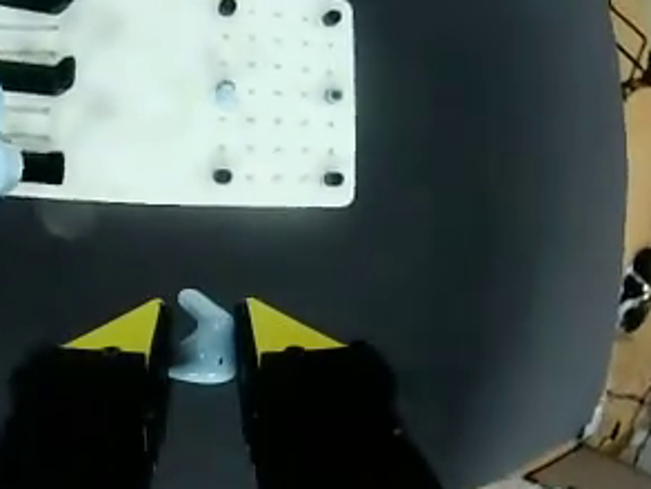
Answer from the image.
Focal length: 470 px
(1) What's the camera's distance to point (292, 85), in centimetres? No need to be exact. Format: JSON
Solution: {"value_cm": 32}
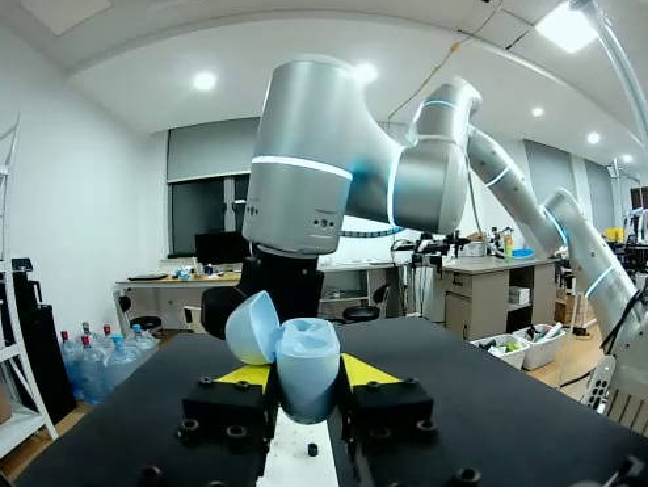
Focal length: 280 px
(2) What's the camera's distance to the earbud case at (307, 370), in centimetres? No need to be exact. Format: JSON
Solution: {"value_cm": 10}
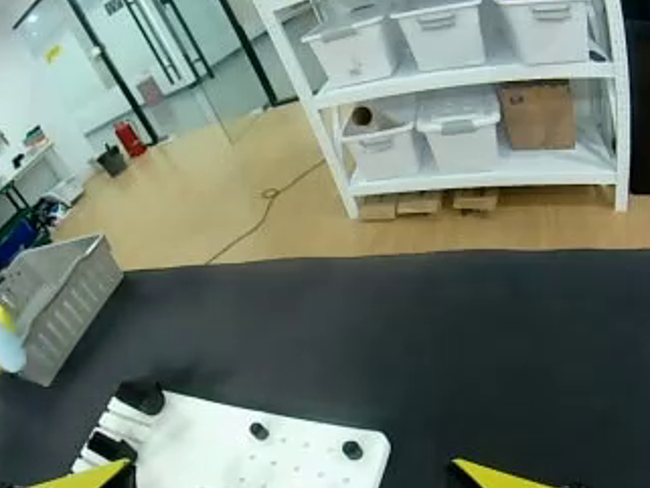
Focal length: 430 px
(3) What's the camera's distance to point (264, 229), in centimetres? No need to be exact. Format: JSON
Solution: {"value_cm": 211}
